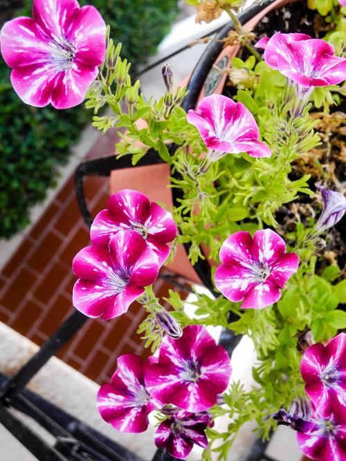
Input: Range to the flower bud located at x=167, y=77?
Output: 539 mm
Input: What's the distance to the point at x=238, y=242 from the camera position?
Output: 535 mm
Input: Is the flower cluster located at x=122, y=254 less than 360 mm away from where the picture was taken?
Output: Nope
Input: Looking at this photo, what's the depth of the point at x=328, y=74?
Output: 525 mm
Input: Estimate how far from the lens the point at x=178, y=392 is.
Output: 530 mm
Input: Give me the depth of the point at x=207, y=72.
Output: 641 mm
